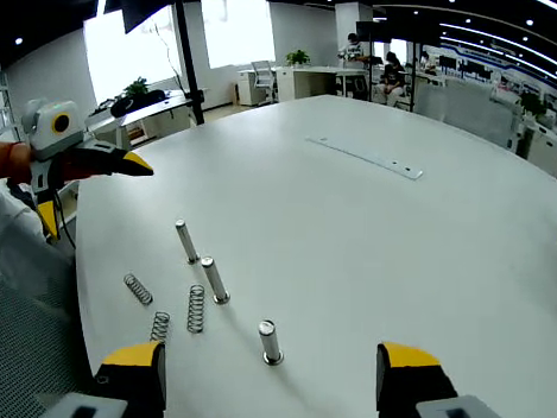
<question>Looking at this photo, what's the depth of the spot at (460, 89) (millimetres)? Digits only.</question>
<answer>739</answer>
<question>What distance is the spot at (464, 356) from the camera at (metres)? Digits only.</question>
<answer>0.158</answer>
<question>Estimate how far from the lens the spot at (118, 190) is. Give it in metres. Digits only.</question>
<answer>0.499</answer>
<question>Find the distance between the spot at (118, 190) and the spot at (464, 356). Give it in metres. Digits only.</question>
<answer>0.676</answer>
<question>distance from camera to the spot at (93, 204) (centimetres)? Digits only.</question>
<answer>46.0</answer>
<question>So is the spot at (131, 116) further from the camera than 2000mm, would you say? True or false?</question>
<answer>false</answer>
